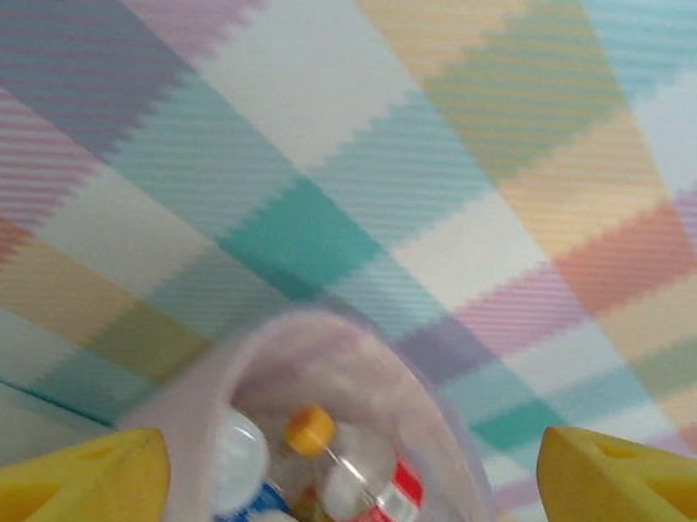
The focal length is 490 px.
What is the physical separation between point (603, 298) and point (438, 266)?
5.80 inches

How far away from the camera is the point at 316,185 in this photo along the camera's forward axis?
31.8 centimetres

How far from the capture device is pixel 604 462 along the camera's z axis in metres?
0.073

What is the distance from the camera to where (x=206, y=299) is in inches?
15.17

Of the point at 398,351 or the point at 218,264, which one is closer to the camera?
the point at 218,264

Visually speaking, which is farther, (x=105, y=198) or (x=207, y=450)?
(x=105, y=198)

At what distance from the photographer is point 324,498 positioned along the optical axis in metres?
0.323

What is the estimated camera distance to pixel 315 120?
28.7 cm

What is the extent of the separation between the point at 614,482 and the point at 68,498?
0.075 metres

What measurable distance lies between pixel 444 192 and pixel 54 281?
29.1cm

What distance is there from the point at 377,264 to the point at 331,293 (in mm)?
46

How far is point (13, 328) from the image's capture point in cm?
39.7

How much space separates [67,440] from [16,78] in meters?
0.329

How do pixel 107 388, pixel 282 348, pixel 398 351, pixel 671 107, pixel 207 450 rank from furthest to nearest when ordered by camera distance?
pixel 107 388, pixel 398 351, pixel 282 348, pixel 671 107, pixel 207 450

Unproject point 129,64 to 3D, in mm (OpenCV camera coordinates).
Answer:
(-116, -105, 261)

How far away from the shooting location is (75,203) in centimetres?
31.9

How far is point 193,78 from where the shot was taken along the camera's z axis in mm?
268

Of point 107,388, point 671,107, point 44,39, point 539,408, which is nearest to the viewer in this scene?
point 44,39

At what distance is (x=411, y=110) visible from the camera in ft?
0.934

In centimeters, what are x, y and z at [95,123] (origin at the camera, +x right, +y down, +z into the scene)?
(-14.6, -7.9, 28.3)

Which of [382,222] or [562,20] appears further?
[382,222]

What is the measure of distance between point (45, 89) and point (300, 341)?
0.218 metres

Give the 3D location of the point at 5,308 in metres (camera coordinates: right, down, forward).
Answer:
(-0.268, 0.037, 0.381)
